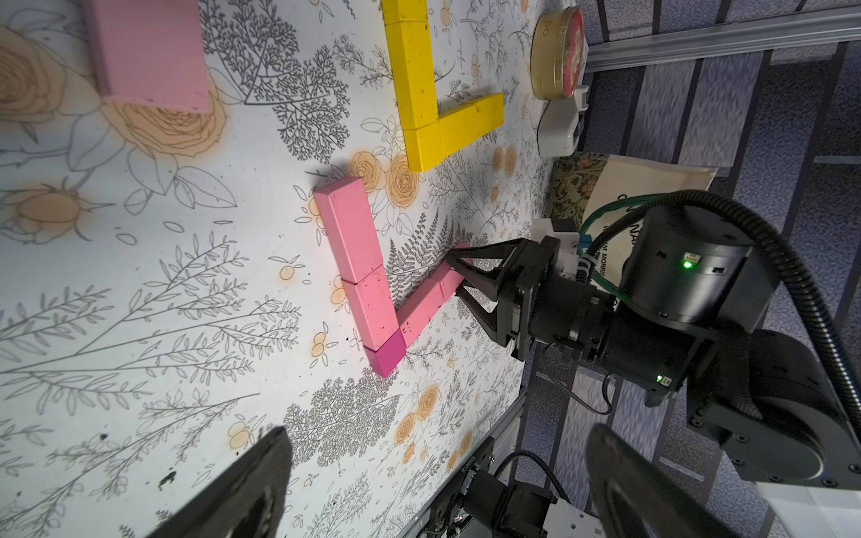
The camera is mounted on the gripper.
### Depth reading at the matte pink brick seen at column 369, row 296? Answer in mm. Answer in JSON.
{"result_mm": 217}

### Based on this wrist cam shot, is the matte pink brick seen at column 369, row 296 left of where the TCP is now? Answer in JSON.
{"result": true}

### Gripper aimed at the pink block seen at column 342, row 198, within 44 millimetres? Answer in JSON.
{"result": false}

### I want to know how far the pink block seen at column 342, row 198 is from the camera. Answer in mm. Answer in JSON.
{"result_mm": 182}

